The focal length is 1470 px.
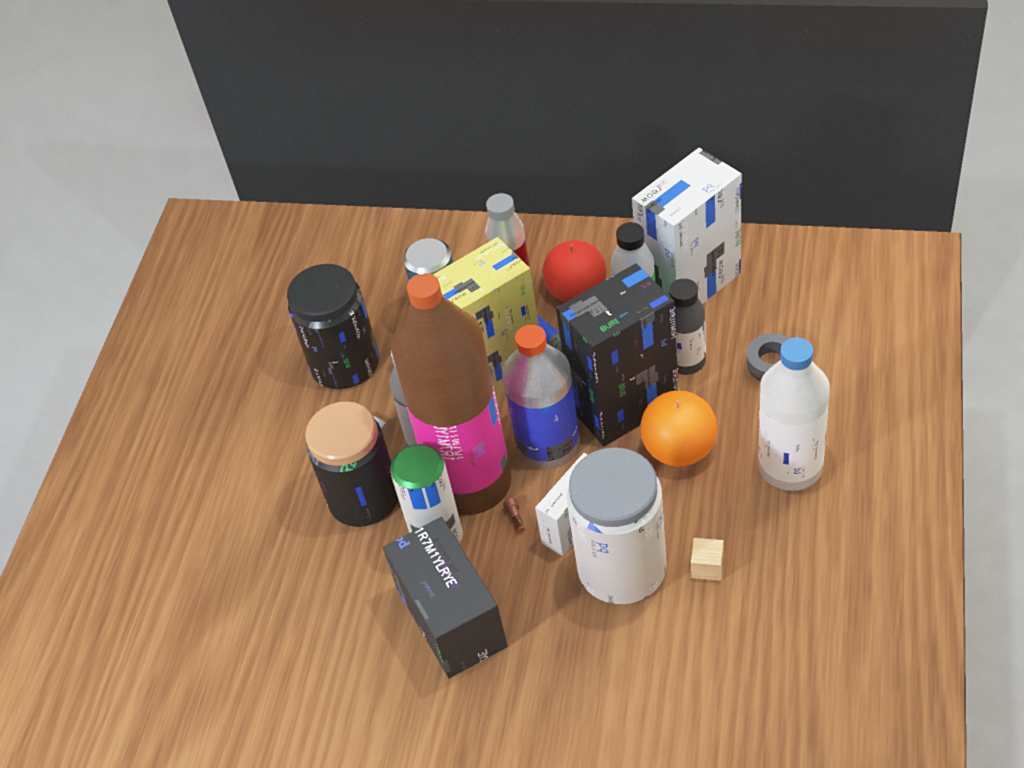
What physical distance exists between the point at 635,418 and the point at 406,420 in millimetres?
245

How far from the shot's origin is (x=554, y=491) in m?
1.472

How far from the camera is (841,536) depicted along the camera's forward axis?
1480 millimetres

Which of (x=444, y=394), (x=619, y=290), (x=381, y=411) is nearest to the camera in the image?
(x=444, y=394)

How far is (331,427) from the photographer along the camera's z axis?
4.859 feet

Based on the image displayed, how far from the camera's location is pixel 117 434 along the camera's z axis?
1673mm

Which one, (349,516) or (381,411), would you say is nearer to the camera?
(349,516)

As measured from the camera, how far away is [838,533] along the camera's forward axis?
1483 millimetres

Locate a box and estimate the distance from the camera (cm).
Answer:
[693,223], 157.9 cm

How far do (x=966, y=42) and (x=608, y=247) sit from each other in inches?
18.95

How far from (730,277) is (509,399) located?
35.1cm

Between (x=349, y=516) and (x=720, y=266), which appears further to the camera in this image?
(x=720, y=266)

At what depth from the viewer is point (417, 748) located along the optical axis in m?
1.391

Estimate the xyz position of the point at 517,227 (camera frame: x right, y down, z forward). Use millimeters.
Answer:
(6, -175, 1652)

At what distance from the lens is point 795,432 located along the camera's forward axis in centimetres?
144.2

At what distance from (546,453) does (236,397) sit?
1.252 ft

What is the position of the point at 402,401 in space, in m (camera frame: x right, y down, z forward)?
(-0.113, 0.018, 1.525)

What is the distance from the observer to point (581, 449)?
62.38 inches
